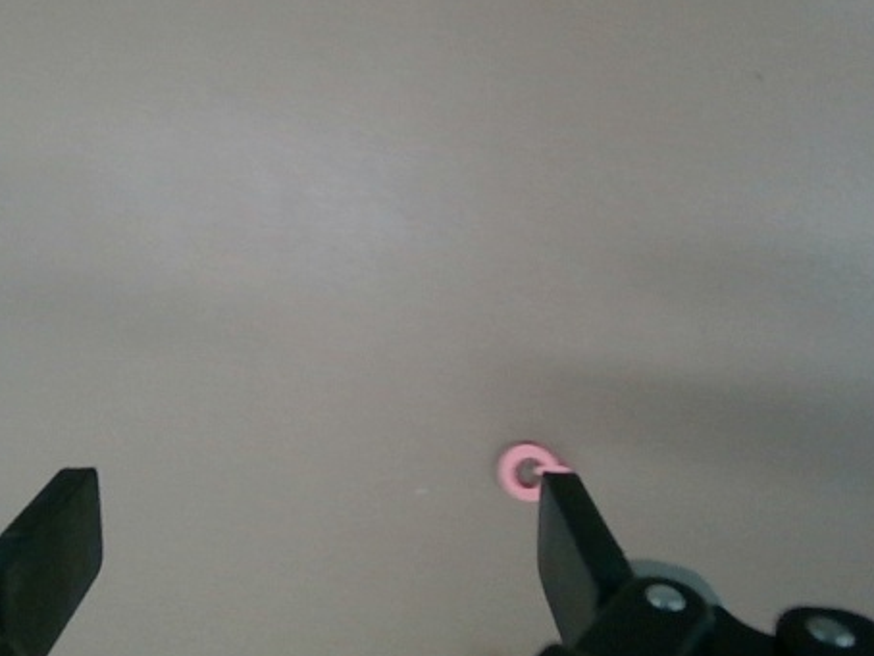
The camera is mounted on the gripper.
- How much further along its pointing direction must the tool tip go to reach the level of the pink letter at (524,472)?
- Roughly 26.4 centimetres.
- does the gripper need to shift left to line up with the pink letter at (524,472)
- No
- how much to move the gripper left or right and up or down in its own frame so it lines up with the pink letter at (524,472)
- Right 10.3 centimetres; down 10.2 centimetres.
